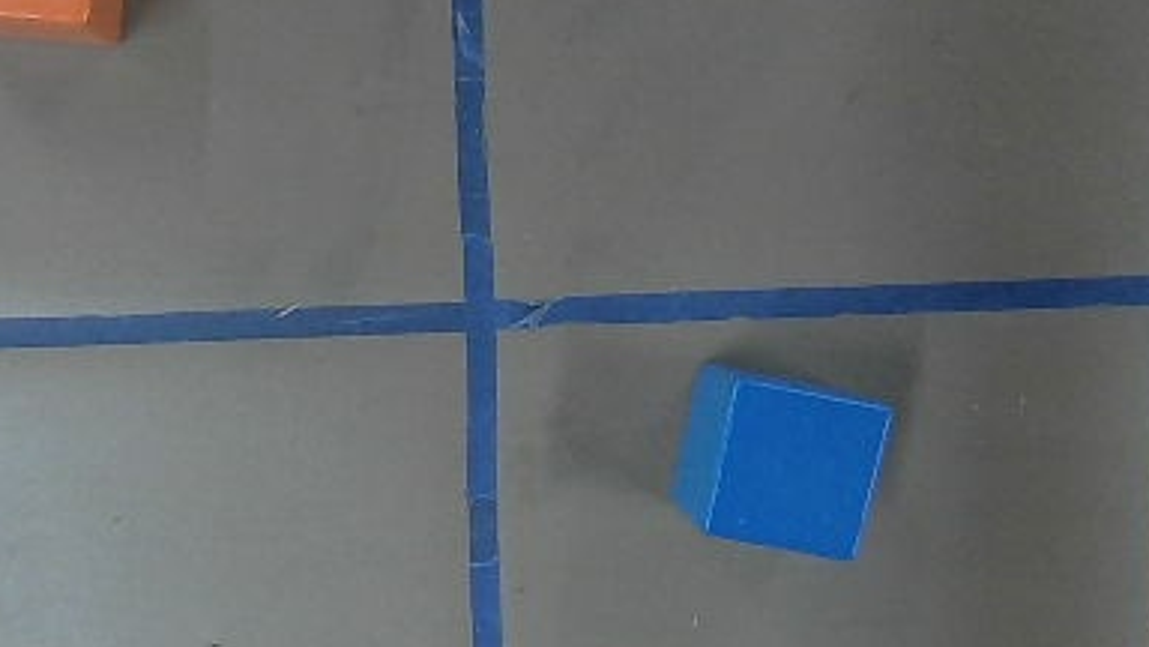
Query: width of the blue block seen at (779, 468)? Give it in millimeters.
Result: Somewhere near 60 millimeters.
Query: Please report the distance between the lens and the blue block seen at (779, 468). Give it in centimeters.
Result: The camera is 41.9 centimeters from the blue block seen at (779, 468).
